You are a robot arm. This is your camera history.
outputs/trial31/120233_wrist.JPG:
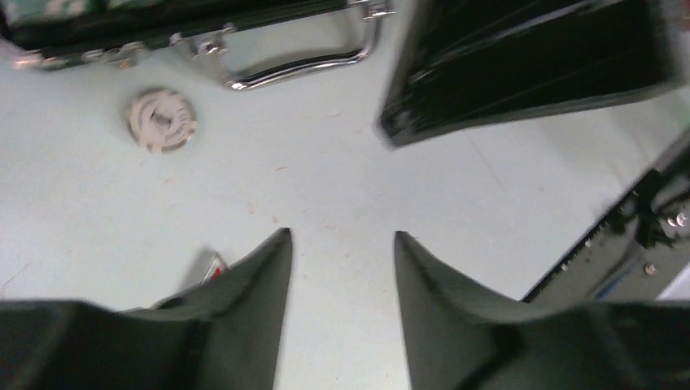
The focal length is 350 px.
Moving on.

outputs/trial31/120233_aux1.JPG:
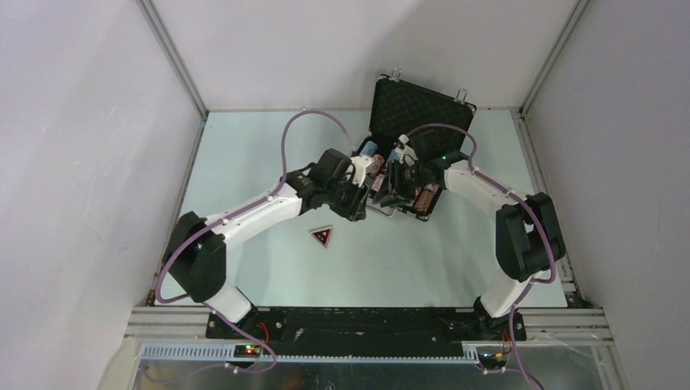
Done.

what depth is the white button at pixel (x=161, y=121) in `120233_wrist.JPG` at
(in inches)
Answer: 8.9 in
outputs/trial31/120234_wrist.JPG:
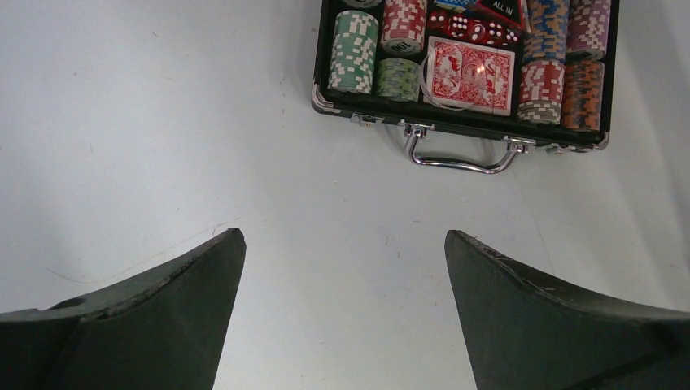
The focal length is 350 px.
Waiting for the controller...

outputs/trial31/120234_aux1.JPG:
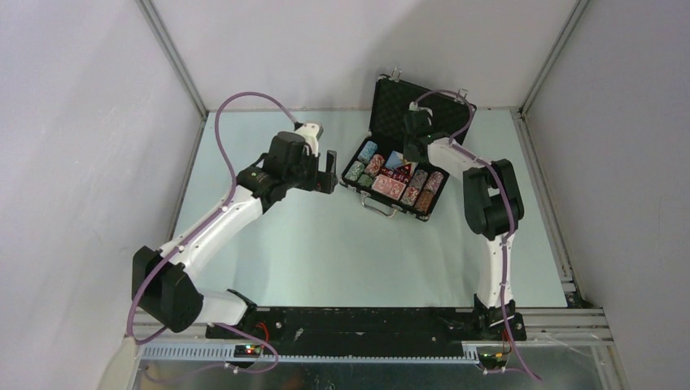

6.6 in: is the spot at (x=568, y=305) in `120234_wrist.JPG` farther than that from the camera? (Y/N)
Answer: N
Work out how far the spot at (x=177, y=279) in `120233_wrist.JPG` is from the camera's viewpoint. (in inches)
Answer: 9.7 in
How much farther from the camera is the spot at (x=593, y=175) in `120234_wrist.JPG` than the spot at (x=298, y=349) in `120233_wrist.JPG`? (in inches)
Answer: 4.1 in
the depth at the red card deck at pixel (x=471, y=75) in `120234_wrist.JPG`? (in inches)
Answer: 13.0 in
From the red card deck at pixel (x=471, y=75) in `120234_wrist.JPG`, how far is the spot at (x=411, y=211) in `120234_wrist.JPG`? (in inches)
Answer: 5.6 in
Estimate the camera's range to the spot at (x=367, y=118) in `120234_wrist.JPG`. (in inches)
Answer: 12.2 in
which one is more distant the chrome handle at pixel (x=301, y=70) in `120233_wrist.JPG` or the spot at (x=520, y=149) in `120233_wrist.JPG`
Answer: The spot at (x=520, y=149) in `120233_wrist.JPG`
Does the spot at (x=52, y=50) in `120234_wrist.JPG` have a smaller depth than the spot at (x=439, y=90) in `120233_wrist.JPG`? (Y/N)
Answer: N
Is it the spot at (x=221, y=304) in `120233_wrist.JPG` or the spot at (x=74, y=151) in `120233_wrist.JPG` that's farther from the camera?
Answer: The spot at (x=74, y=151) in `120233_wrist.JPG`
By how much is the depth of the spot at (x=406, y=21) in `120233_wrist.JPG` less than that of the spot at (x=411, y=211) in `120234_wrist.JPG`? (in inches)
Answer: 3.9 in
